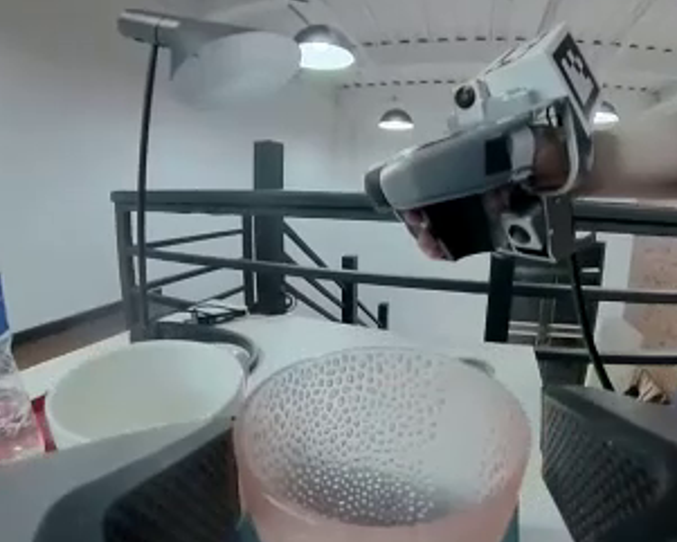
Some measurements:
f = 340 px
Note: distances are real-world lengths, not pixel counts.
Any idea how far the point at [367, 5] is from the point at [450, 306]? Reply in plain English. Going straight from the point at [367, 5] to the point at [450, 306] covers 3.50 meters.
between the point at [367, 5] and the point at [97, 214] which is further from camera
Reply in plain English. Between the point at [97, 214] and the point at [367, 5], the one that lies farther from the camera is the point at [367, 5].
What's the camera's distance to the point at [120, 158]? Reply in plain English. In camera coordinates, the point at [120, 158] has a depth of 2.36 meters.
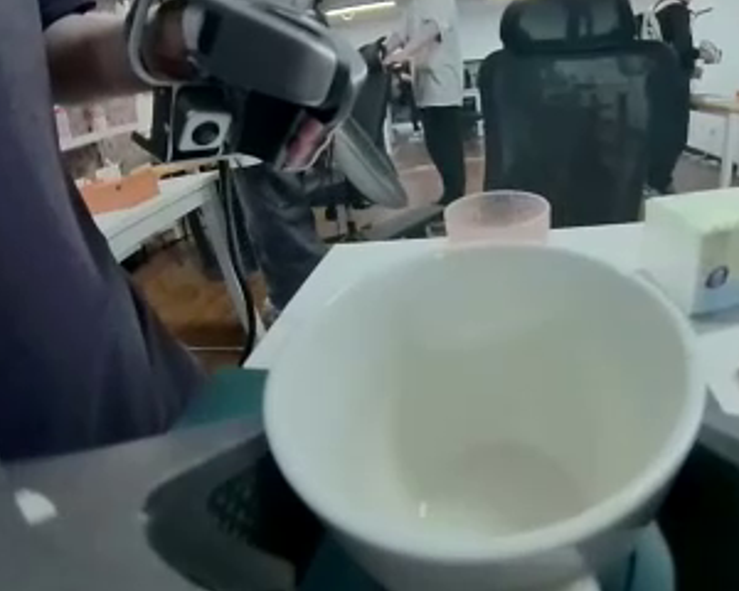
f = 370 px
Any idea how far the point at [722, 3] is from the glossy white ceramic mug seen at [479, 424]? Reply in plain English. Going straight from the point at [722, 3] to the glossy white ceramic mug seen at [479, 424] covers 3.89 meters.
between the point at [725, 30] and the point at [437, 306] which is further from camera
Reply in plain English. Between the point at [437, 306] and the point at [725, 30], the one that lies farther from the camera is the point at [725, 30].
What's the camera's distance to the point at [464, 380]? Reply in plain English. In camera coordinates, the point at [464, 380] has a depth of 0.12 meters.
